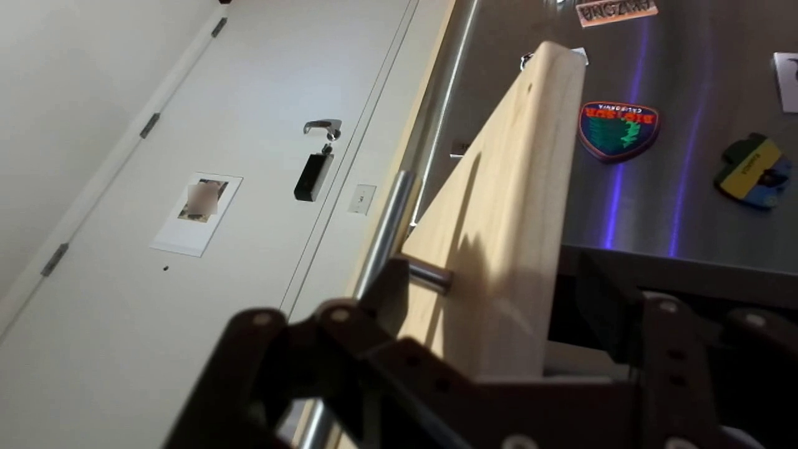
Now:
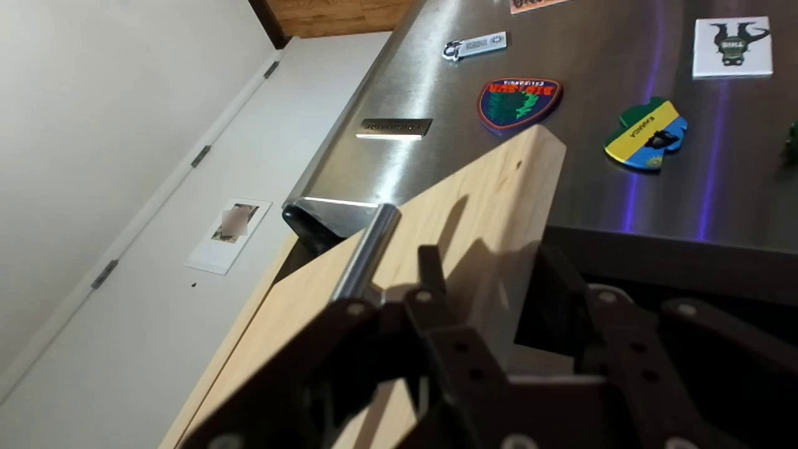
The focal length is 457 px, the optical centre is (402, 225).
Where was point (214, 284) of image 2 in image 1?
[189, 266]
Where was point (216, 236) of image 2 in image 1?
[182, 214]
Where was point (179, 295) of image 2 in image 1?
[150, 280]
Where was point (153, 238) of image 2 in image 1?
[107, 218]
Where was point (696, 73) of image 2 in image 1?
[785, 110]
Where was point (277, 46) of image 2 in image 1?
[222, 1]
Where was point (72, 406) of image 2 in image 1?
[43, 405]
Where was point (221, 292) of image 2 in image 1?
[199, 276]
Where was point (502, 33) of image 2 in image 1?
[581, 50]
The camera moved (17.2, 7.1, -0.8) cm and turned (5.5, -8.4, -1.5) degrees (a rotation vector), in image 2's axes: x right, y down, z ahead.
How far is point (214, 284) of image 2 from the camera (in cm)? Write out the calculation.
Match in image 1: (189, 266)
Lens distortion: small
With the camera's turn undone = (189, 266) rotated by (-5.5, 8.4, 1.5) degrees = (262, 303)
Shift in x = 262 - 214 = 48 px
Pixels from centre = 262 - 402 = -140 px
Depth = (focal length × move right - pixels from centre × move ahead) / shift = (457 × 17.2 - (-140) × (-0.8)) / 48 = (7860.4 - 112) / 48 = 7748.4 / 48 = 161.4 cm
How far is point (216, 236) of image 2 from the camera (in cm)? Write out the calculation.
Match in image 1: (182, 214)
Lens distortion: small
With the camera's turn undone = (182, 214) rotated by (-5.5, 8.4, 1.5) degrees = (259, 253)
Shift in x = 259 - 216 = 43 px
Pixels from centre = 259 - 402 = -143 px
Depth = (focal length × move right - pixels from centre × move ahead) / shift = (457 × 17.2 - (-143) × (-0.8)) / 43 = (7860.4 - 114.4) / 43 = 7746 / 43 = 180.1 cm
